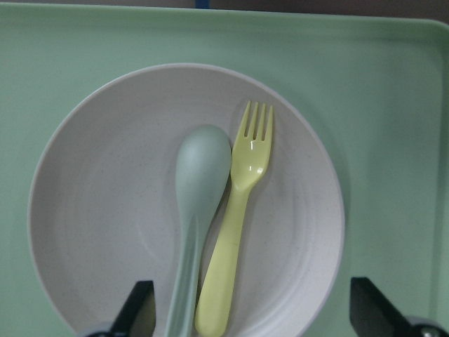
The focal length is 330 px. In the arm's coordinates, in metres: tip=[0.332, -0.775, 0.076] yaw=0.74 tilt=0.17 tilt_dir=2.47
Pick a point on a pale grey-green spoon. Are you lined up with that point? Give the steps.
Pale grey-green spoon: pixel (200, 183)
Going straight down, the gripper lands at: (246, 257)
Error right in the picture ≈ -0.029 m
Error up in the picture ≈ 0.052 m
Picture right, in the arm's axes = (cos(yaw), sin(yaw)) = (cos(0.74), sin(0.74)) = (0.738, 0.674)
Picture up, in the arm's axes = (-sin(yaw), cos(yaw)) = (-0.674, 0.738)
Move = error right × picture right + error up × picture up = -0.029 × (0.738, 0.674) + 0.052 × (-0.674, 0.738) = (-0.056, 0.019) m
New position = tip + move = (0.332, -0.775) + (-0.056, 0.019) = (0.276, -0.756) m
Distance to move = √((-0.056)² + 0.019²) = 0.059 m
Lined up (within 0.02 m)? 0.059 ≥ 0.02, so no
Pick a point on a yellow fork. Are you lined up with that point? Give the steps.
Yellow fork: pixel (235, 231)
Going straight down, the gripper lands at: (246, 257)
Error right in the picture ≈ -0.007 m
Error up in the picture ≈ 0.020 m
Picture right, in the arm's axes = (cos(yaw), sin(yaw)) = (cos(0.74), sin(0.74)) = (0.738, 0.674)
Picture up, in the arm's axes = (-sin(yaw), cos(yaw)) = (-0.674, 0.738)
Move = error right × picture right + error up × picture up = -0.007 × (0.738, 0.674) + 0.020 × (-0.674, 0.738) = (-0.019, 0.010) m
New position = tip + move = (0.332, -0.775) + (-0.019, 0.010) = (0.313, -0.765) m
Distance to move = √((-0.019)² + 0.010²) = 0.021 m
Lined up (within 0.02 m)? 0.021 ≥ 0.02, so no
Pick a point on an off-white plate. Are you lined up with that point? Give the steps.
Off-white plate: pixel (91, 210)
Going straight down, the gripper lands at: (246, 257)
Error right in the picture ≈ -0.108 m
Error up in the picture ≈ 0.035 m
Picture right, in the arm's axes = (cos(yaw), sin(yaw)) = (cos(0.74), sin(0.74)) = (0.738, 0.674)
Picture up, in the arm's axes = (-sin(yaw), cos(yaw)) = (-0.674, 0.738)
Move = error right × picture right + error up × picture up = -0.108 × (0.738, 0.674) + 0.035 × (-0.674, 0.738) = (-0.103, -0.047) m
New position = tip + move = (0.332, -0.775) + (-0.103, -0.047) = (0.229, -0.822) m
Distance to move = √((-0.103)² + (-0.047)²) = 0.113 m
Lined up (within 0.02 m)? 0.113 ≥ 0.02, so no
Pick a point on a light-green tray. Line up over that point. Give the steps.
Light-green tray: pixel (392, 92)
Going straight down, the gripper lands at: (246, 257)
Error right in the picture ≈ 0.104 m
Error up in the picture ≈ 0.112 m
Picture right, in the arm's axes = (cos(yaw), sin(yaw)) = (cos(0.74), sin(0.74)) = (0.738, 0.674)
Picture up, in the arm's axes = (-sin(yaw), cos(yaw)) = (-0.674, 0.738)
Move = error right × picture right + error up × picture up = 0.104 × (0.738, 0.674) + 0.112 × (-0.674, 0.738) = (0.001, 0.153) m
New position = tip + move = (0.332, -0.775) + (0.001, 0.153) = (0.333, -0.622) m
Distance to move = √(0.001² + 0.153²) = 0.153 m
Lined up to begin with (within 0.02 m)? 0.153 ≥ 0.02, so no
